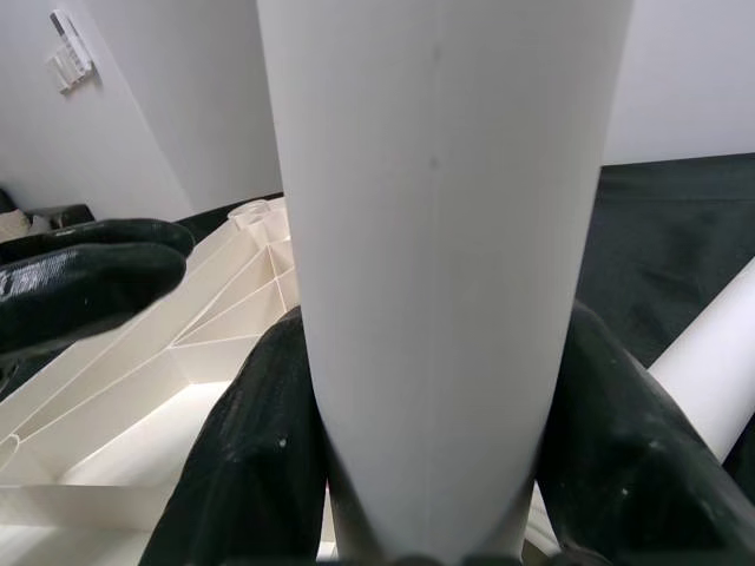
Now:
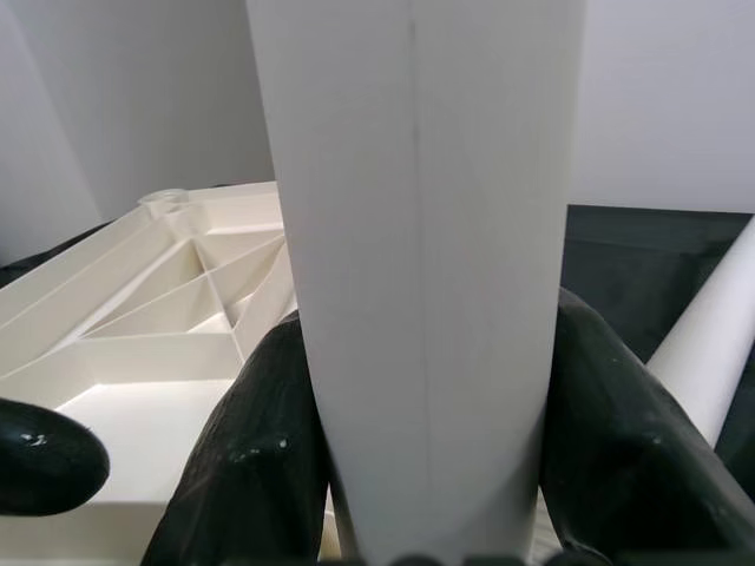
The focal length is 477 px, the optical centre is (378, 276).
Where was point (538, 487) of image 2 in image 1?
on the gripper
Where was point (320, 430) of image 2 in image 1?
on the gripper
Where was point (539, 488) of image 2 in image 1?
on the gripper
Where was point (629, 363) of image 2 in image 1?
on the gripper
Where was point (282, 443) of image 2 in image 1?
on the gripper
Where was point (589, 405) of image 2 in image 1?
on the gripper
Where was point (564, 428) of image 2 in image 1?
on the gripper
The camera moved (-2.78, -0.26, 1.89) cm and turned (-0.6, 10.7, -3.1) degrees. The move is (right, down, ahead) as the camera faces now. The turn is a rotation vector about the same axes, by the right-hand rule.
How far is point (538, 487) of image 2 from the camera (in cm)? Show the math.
Same point in image 1: it moves with the camera, so can't triangulate
Estimated depth: about 7.2 cm
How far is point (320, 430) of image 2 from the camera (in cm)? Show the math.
Same point in image 1: it moves with the camera, so can't triangulate
Estimated depth: about 6.6 cm
